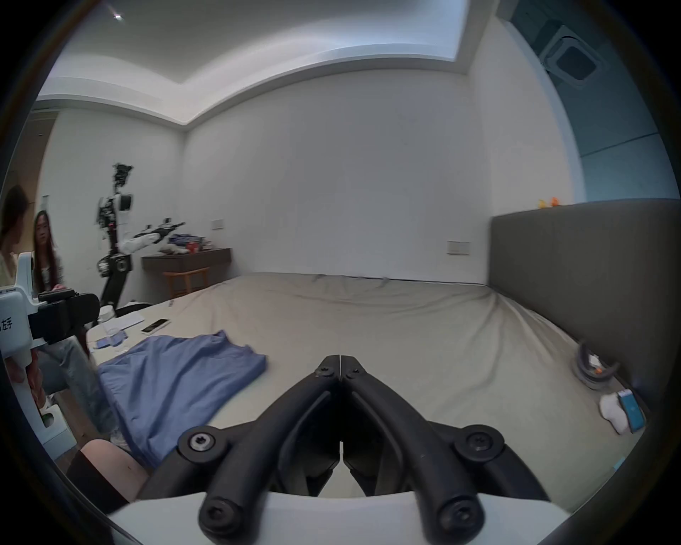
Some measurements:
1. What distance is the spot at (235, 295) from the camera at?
The spot at (235, 295) has a depth from the camera of 1.06 m.
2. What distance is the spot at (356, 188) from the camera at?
The spot at (356, 188) has a depth from the camera of 1.42 m.
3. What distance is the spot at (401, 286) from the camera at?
The spot at (401, 286) has a depth from the camera of 1.27 m.
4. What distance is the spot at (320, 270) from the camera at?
The spot at (320, 270) has a depth from the camera of 1.60 m.
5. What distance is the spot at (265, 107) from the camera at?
The spot at (265, 107) has a depth from the camera of 1.45 m.
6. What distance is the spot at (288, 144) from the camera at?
The spot at (288, 144) has a depth from the camera of 1.47 m.
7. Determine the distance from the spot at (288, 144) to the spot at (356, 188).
The Euclidean distance from the spot at (288, 144) to the spot at (356, 188) measures 0.75 m.
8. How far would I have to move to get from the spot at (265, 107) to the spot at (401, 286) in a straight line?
The distance separating the spot at (265, 107) and the spot at (401, 286) is roughly 2.06 m.
